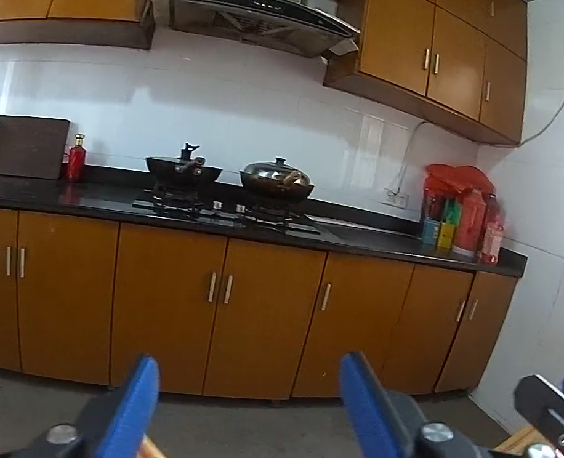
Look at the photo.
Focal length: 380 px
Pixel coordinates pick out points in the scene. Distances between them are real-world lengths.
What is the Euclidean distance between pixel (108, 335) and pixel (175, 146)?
Straight line: 95 cm.

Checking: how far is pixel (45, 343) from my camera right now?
Depth: 120 cm.

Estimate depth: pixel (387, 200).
Approximately 212 cm.

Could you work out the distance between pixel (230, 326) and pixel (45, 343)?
Around 74 cm.

